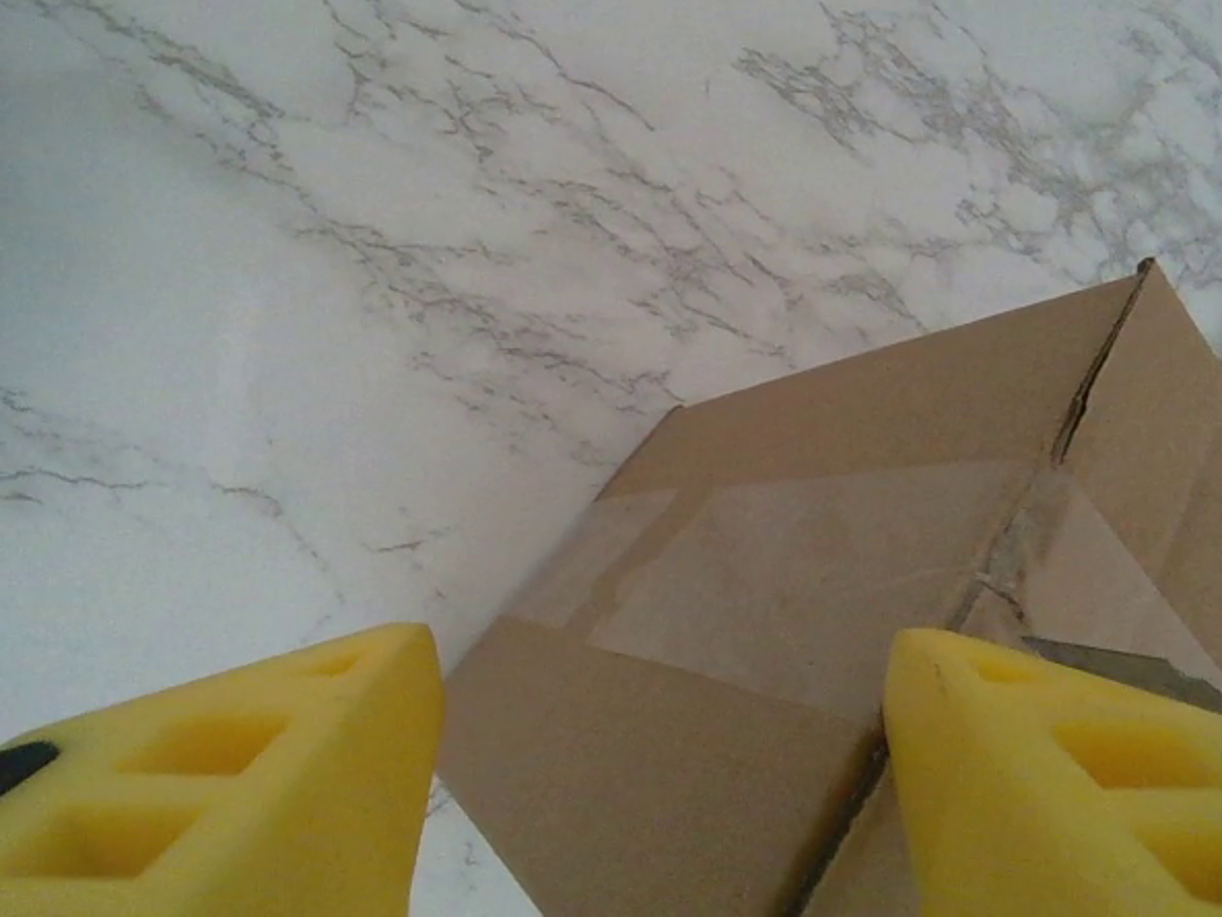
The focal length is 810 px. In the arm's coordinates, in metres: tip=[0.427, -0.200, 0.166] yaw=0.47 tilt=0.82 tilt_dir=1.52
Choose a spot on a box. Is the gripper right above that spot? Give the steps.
Box: at (666, 732)
Going straight down, the gripper lands at: (414, 602)
Gap right in the picture ≈ 0.015 m
Gap up in the picture ≈ -0.013 m
Picture right, in the arm's axes = (cos(yaw), sin(yaw)) = (cos(0.47), sin(0.47)) = (0.892, 0.453)
Picture up, in the arm's axes = (-sin(yaw), cos(yaw)) = (-0.453, 0.892)
Move = gap right × picture right + gap up × picture up = 0.015 × (0.892, 0.453) + (-0.013) × (-0.453, 0.892) = (0.019, -0.005) m
Goal = tip + move = (0.427, -0.200) + (0.019, -0.005) = (0.446, -0.205) m
Distance to move = √(0.019² + (-0.005)²) = 0.01965 m
Lined up (within 0.02 m)? 0.01965 < 0.02, so yes
